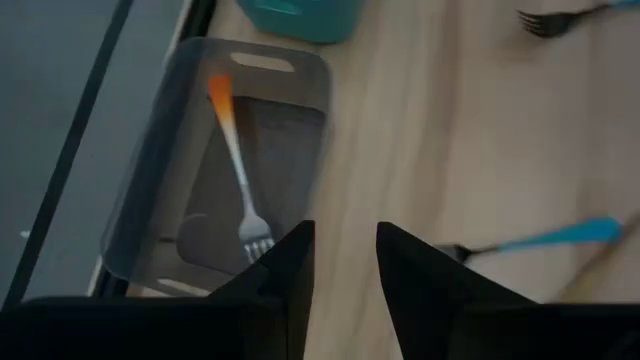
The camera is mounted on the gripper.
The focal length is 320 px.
Operator: If the orange-handled fork near column 254, row 231 were slid right in the camera's view with the gripper held still, would the two get closer?
Robot: Yes.
Operator: Split the photo with one vertical cut so the blue-handled utensil near column 598, row 229 and the orange-handled fork near column 254, row 231 land in different parts: is the blue-handled utensil near column 598, row 229 in the right or left part?
Robot: Right.
Operator: Counting pixel columns from the left edge, does the blue-handled utensil near column 598, row 229 come after the middle column?
Robot: Yes.
